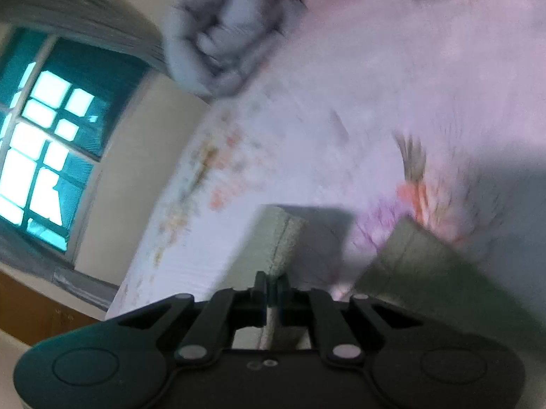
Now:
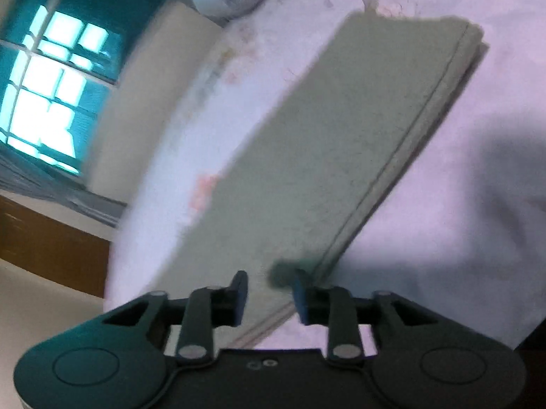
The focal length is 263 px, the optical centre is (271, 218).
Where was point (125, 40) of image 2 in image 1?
[110, 109]
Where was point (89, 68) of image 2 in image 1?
[75, 135]
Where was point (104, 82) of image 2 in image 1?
[90, 154]
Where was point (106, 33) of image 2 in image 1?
[92, 98]
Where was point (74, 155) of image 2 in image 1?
[61, 226]
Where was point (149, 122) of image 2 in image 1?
[135, 200]
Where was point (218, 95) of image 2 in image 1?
[199, 204]
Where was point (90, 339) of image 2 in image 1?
on the gripper
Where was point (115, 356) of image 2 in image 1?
on the gripper
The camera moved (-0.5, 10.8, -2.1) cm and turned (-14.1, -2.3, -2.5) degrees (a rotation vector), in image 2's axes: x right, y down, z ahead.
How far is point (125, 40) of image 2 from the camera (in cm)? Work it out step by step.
In image 1: (110, 109)
Lens distortion: too large to triangulate
Estimated depth ≈ 127.9 cm
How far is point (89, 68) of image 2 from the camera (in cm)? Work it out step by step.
In image 1: (75, 135)
Lens distortion: too large to triangulate
Estimated depth ≈ 128.4 cm
